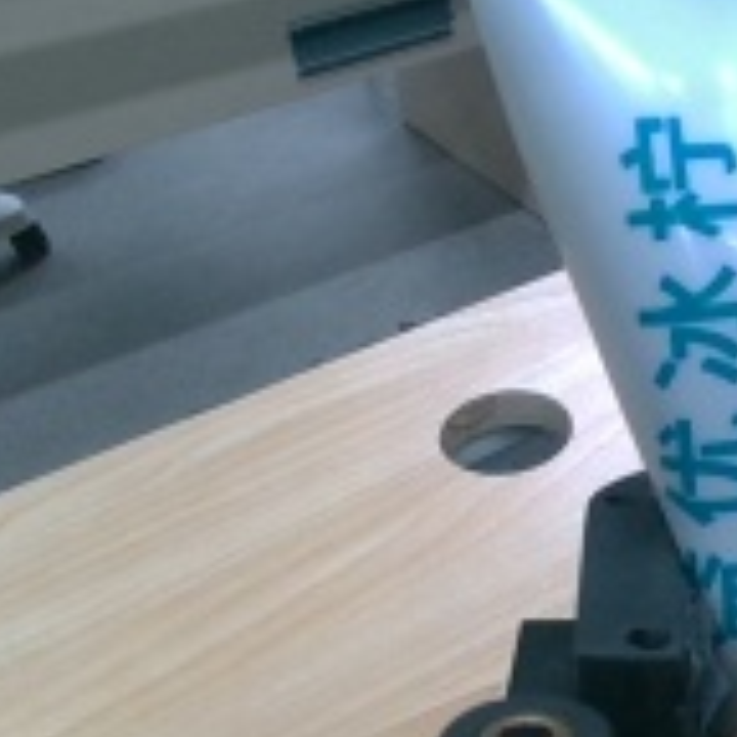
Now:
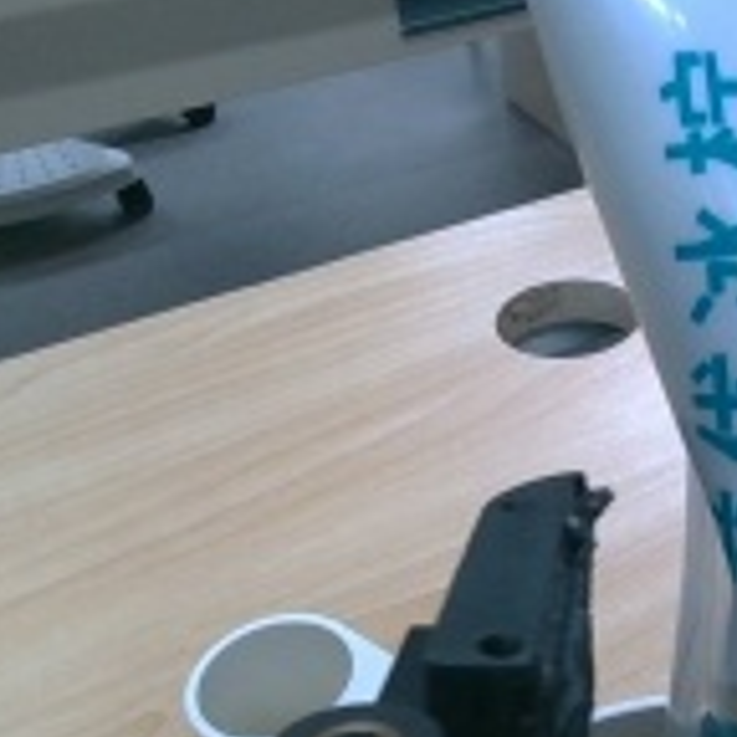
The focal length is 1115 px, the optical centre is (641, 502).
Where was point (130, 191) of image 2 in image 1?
[24, 236]
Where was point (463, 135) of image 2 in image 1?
[362, 160]
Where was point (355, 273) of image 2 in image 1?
[302, 394]
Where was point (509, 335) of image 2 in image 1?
[451, 448]
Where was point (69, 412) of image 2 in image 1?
[46, 555]
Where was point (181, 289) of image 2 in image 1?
[87, 335]
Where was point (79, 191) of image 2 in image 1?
out of view
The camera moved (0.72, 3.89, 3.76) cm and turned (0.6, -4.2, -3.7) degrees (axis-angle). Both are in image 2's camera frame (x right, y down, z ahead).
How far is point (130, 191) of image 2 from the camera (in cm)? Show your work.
Match in image 1: (24, 236)
Lens distortion: small
Without the rotation = (24, 236) rotated by (-0.6, 4.2, 3.7) degrees = (145, 222)
Shift in y = 222 - 191 = 31 px
Pixels from centre = 222 - 502 = -280 px
Depth = (focal length * move down - pixels from centre * move ahead) / shift = (1115 * 3.89 - (-280) * 3.76) / 31 = (4337.35 - (-1052.8)) / 31 = 5390.15 / 31 = 173.9 cm
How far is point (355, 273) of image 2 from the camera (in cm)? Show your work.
Match in image 1: (302, 394)
Lens distortion: small
Without the rotation = (302, 394) rotated by (-0.6, 4.2, 3.7) degrees = (397, 389)
Shift in y = 389 - 273 = 116 px
Pixels from centre = 389 - 502 = -113 px
Depth = (focal length * move down - pixels from centre * move ahead) / shift = (1115 * 3.89 - (-113) * 3.76) / 116 = (4337.35 - (-424.88)) / 116 = 4762.23 / 116 = 41.1 cm
